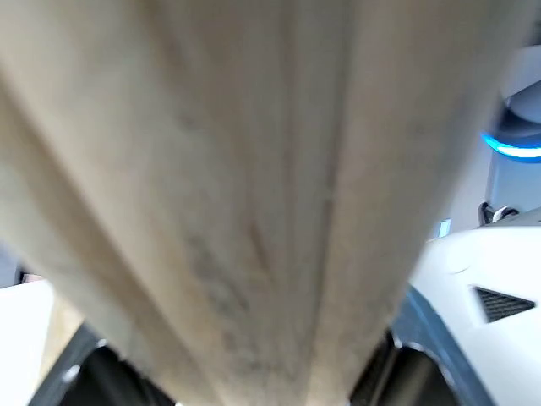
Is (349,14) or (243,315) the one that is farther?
(243,315)

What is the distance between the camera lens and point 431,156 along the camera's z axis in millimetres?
54

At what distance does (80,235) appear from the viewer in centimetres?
6.2

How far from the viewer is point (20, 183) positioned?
58mm

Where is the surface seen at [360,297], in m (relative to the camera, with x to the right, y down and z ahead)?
(0.023, 0.021, 0.066)

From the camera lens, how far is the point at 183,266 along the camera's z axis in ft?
0.21

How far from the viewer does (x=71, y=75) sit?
53 millimetres

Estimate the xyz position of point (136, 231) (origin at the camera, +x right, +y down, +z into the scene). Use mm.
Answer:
(-32, 4, 61)

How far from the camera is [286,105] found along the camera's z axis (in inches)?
2.01

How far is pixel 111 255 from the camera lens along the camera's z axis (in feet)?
0.21

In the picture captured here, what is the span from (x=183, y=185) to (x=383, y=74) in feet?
0.15

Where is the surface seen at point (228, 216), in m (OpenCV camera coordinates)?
(-0.010, 0.000, 0.059)

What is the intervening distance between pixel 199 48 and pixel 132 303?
0.196 ft

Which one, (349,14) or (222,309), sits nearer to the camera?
(349,14)

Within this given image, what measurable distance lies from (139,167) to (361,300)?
6.2 centimetres

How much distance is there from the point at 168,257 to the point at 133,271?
0.035 feet

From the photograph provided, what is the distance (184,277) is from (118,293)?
16 mm

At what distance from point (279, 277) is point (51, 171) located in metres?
0.06

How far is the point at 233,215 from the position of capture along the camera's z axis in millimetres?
58

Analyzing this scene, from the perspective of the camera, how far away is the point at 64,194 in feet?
0.20
